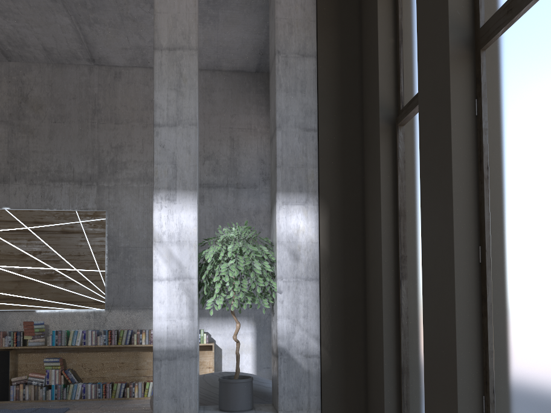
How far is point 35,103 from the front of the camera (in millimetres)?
8396

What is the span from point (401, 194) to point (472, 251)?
1.45m

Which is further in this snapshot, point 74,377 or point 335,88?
point 74,377

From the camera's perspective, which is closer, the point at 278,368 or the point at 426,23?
the point at 426,23

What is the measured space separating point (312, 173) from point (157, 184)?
145cm

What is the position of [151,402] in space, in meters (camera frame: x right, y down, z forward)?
(-1.42, 2.23, 5.81)

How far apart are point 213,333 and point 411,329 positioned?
14.3ft

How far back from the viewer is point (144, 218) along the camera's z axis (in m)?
8.27

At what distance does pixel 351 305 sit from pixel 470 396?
1966mm

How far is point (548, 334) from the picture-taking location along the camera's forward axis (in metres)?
2.58

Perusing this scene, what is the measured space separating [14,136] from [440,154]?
6.96 metres

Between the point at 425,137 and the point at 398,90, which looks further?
the point at 398,90

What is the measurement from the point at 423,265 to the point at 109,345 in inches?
215

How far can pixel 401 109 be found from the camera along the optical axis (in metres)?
4.75

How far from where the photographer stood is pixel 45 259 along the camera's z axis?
7.94 metres

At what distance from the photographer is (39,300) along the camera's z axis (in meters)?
7.78

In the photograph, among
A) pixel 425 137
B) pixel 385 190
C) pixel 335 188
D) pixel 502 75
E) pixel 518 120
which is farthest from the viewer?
pixel 335 188

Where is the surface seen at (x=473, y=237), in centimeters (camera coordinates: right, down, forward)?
(122, 19, 326)

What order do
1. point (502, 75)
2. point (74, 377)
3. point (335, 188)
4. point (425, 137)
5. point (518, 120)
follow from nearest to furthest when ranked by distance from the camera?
point (518, 120) < point (502, 75) < point (425, 137) < point (335, 188) < point (74, 377)

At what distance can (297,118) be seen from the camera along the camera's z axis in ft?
17.2

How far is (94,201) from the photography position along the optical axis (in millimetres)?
8230

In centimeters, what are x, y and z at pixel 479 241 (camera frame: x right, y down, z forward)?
(125, 21, 326)

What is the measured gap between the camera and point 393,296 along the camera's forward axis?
4526 mm
